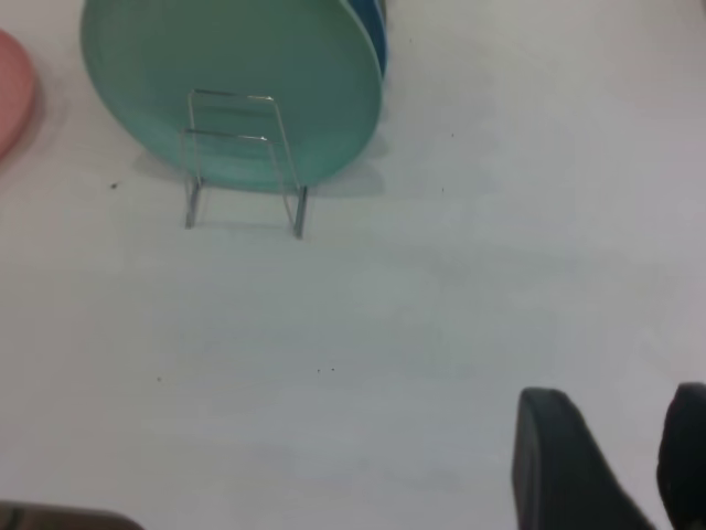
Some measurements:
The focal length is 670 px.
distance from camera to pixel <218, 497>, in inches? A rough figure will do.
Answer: 16
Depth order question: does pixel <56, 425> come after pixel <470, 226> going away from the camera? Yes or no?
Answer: No.
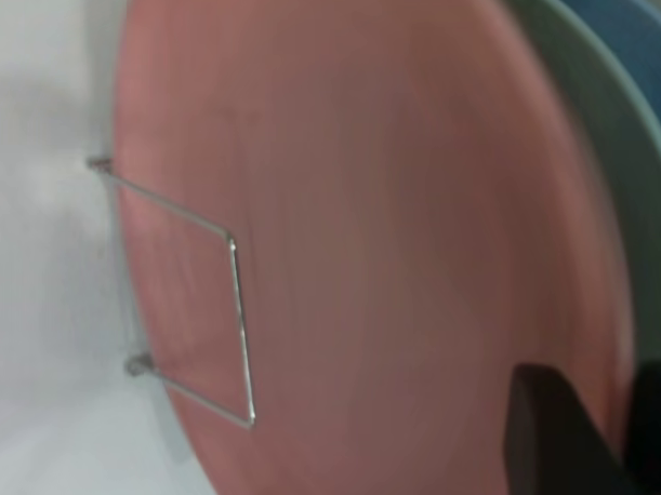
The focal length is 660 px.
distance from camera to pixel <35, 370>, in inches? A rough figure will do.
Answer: 10
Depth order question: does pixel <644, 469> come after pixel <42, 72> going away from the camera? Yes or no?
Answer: No.
